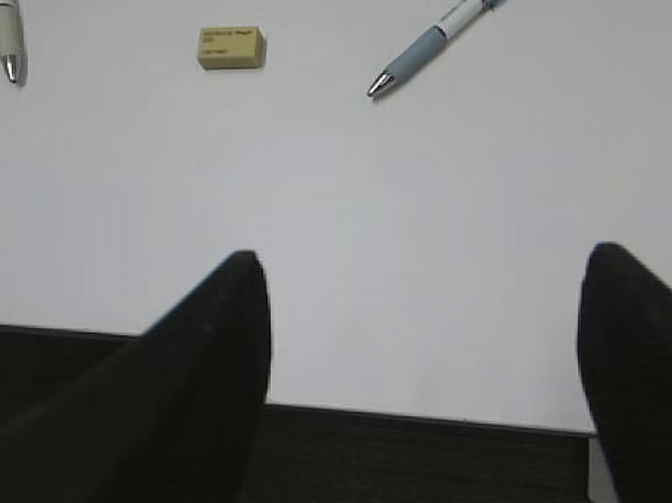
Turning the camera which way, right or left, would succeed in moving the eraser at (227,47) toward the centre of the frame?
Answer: left
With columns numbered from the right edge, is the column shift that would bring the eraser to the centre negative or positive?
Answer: negative
